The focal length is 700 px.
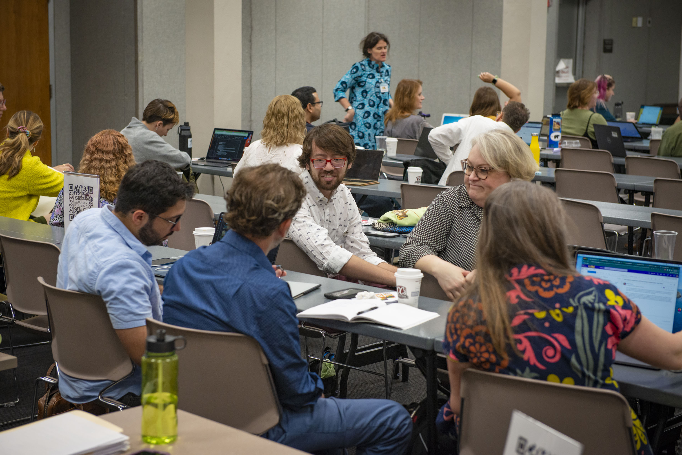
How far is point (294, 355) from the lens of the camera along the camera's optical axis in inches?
69.4

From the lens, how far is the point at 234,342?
1.71 meters

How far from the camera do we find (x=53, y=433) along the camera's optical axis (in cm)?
126

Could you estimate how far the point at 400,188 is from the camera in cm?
489

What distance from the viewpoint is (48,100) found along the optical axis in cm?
773

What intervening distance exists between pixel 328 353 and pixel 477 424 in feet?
5.93

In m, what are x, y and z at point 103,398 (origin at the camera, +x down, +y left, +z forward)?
(0.53, 0.74, 2.18)

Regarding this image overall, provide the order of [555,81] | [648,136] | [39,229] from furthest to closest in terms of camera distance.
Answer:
[555,81] → [648,136] → [39,229]

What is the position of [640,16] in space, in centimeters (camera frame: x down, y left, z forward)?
(-442, -625, 1454)

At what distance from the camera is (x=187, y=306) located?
5.95ft

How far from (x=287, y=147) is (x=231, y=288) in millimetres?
2902

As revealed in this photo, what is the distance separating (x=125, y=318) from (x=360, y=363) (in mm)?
1529

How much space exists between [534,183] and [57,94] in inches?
288

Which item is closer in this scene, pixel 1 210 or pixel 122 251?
pixel 122 251

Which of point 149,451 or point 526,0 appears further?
point 526,0

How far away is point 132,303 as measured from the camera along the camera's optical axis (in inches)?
80.0

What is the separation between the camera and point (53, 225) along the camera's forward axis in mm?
3971

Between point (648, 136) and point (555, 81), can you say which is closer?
point (648, 136)

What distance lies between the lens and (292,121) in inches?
180

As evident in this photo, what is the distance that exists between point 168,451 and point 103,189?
2.36 meters

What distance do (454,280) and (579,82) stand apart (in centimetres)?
554

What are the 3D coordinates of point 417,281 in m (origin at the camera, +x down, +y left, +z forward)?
(0.18, -0.25, 2.27)

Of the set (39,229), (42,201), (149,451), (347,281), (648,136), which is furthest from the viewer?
(648,136)
